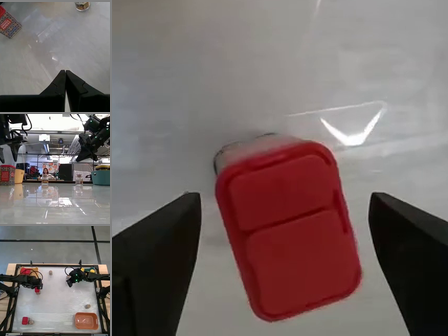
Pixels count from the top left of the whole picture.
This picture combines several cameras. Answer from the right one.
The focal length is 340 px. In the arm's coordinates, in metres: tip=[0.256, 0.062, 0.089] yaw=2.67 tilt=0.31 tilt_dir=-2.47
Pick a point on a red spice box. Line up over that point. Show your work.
Red spice box: pixel (286, 225)
Going straight down, the gripper lands at: (280, 200)
Gap right in the picture: about 0.001 m
Gap up in the picture: about -0.009 m
Picture right, in the arm's axes = (cos(yaw), sin(yaw)) = (cos(2.67), sin(2.67)) = (-0.891, 0.454)
Picture up, in the arm's axes = (-sin(yaw), cos(yaw)) = (-0.454, -0.891)
Move = gap right * picture right + gap up * picture up = 0.001 * (-0.891, 0.454) + (-0.009) * (-0.454, -0.891) = (0.003, 0.008) m
Target = tip + move = (0.256, 0.062) + (0.003, 0.008) = (0.259, 0.070) m
Distance to move = sqrt(0.003^2 + 0.008^2) = 0.009 m
Lined up already (within 0.02 m)? 0.009 < 0.02, so yes
